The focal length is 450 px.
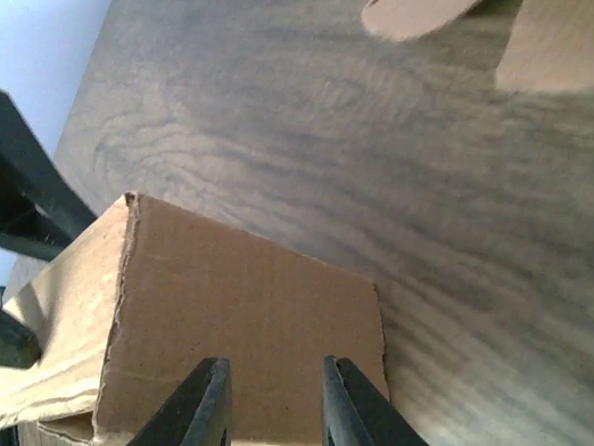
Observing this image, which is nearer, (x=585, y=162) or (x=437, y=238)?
(x=585, y=162)

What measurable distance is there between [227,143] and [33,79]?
1.778 feet

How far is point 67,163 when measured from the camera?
552 mm

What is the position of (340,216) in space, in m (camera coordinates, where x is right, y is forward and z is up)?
(0.017, 0.176, 0.002)

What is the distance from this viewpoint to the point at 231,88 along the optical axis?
0.896 feet

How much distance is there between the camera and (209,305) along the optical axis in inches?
4.15

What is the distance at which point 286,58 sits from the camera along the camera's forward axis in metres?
0.235

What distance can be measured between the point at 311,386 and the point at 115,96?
0.439 metres

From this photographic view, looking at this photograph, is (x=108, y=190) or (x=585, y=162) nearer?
(x=585, y=162)

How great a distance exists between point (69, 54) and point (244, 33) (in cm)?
50.7

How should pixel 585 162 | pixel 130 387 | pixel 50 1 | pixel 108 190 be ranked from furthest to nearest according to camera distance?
pixel 50 1 > pixel 108 190 > pixel 585 162 > pixel 130 387

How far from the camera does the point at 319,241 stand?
0.595 ft

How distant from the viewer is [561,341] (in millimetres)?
111

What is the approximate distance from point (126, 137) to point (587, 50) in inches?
14.59

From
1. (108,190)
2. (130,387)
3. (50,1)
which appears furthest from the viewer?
(50,1)

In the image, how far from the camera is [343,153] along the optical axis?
0.606ft

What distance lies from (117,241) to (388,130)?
0.363 feet

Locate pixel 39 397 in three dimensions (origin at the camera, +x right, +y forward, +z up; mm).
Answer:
(-68, 113, -46)

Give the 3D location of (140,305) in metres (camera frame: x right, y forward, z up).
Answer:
(-0.034, 0.094, -0.018)

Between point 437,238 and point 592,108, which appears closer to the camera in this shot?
point 592,108

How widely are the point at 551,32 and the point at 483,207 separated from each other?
0.049 metres

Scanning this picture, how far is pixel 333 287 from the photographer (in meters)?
0.139

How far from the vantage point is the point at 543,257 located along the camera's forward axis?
11.9cm
